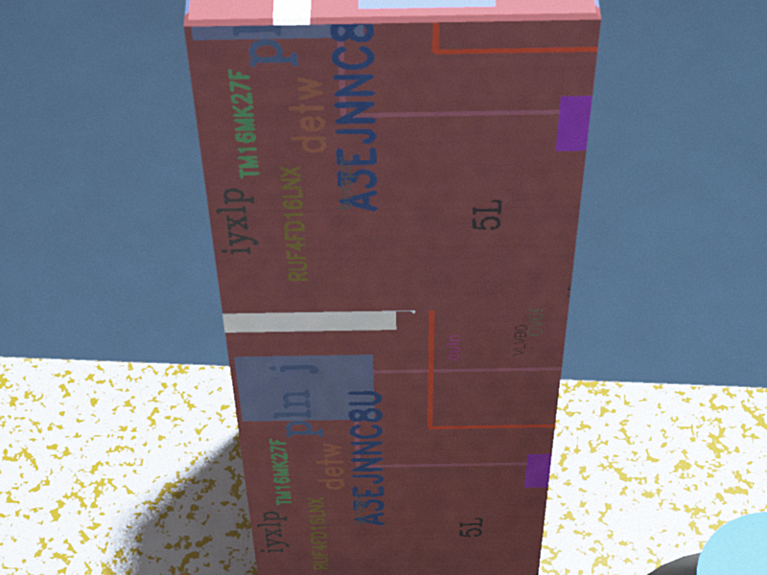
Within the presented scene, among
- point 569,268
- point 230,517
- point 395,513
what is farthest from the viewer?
point 230,517

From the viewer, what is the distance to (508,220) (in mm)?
317

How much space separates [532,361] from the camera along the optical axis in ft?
1.149

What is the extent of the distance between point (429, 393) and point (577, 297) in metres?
1.390

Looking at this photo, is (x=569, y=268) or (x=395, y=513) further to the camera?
(x=395, y=513)

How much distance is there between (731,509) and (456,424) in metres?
0.123

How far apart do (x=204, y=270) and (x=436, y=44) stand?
149.5cm

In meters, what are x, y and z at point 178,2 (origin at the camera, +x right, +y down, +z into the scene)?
(-0.248, -0.345, 2.042)

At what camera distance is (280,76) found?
28.8 centimetres

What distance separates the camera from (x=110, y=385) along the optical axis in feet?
1.597

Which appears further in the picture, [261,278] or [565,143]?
[261,278]

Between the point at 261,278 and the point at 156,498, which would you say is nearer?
the point at 261,278

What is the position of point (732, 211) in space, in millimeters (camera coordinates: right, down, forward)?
(374, -82, 1810)

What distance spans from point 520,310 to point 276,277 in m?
0.049

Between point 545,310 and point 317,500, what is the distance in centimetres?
8.4

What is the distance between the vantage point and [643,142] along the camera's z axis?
1.878 metres

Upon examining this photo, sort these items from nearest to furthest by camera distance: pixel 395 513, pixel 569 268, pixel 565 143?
pixel 565 143 < pixel 569 268 < pixel 395 513

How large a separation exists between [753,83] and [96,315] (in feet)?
2.601

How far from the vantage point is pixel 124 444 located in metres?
0.474

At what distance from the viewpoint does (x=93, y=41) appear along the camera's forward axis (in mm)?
1998

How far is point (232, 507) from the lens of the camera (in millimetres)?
460

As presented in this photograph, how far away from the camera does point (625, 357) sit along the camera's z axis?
1684mm

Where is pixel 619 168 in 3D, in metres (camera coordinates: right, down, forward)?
(0.259, -0.131, 1.853)
